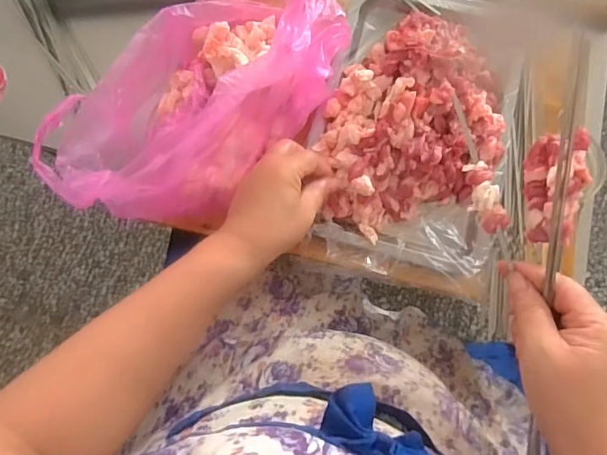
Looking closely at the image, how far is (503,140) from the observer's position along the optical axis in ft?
1.658

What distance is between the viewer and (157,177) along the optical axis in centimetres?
44.2

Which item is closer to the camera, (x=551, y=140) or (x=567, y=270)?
(x=551, y=140)

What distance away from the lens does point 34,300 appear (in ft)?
3.367

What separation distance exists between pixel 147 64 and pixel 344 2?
0.242 meters

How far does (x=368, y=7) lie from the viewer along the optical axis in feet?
1.804

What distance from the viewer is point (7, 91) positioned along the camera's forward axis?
591 mm

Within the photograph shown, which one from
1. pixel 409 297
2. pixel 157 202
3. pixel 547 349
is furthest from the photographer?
pixel 409 297

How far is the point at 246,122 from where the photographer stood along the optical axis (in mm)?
468

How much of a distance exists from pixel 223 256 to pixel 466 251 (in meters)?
0.252

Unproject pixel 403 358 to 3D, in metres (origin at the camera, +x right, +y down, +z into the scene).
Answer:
(0.096, 0.119, 0.484)

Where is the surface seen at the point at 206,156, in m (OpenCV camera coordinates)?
(-0.090, -0.069, 0.452)

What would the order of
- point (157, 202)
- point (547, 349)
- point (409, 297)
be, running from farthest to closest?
point (409, 297) > point (157, 202) > point (547, 349)

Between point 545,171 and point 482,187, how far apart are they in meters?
0.049

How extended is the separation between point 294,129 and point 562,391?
0.325m

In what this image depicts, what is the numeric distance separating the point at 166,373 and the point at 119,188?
165 mm

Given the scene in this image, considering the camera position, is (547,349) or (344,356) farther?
(344,356)

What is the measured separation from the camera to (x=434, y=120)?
0.494 meters

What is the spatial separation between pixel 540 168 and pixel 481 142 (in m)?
0.129

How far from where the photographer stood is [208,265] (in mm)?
400

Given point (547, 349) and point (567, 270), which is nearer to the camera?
point (547, 349)

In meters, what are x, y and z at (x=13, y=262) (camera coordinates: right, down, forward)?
(-0.594, 0.062, 1.038)

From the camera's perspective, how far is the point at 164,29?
19.39 inches
